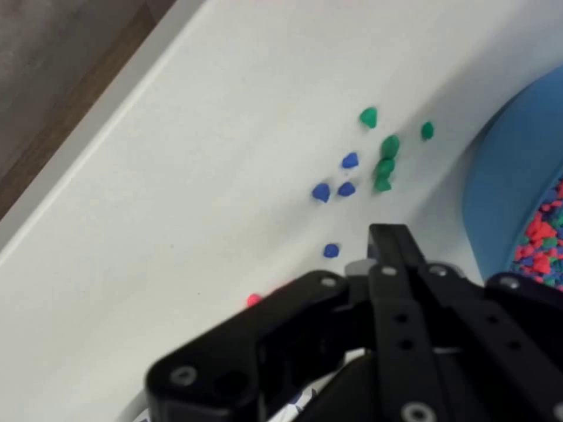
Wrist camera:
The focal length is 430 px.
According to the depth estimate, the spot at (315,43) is 16.3 cm from the camera.
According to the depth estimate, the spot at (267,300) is 11.3 cm from the camera.
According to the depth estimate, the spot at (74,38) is 88.3 cm from the camera.
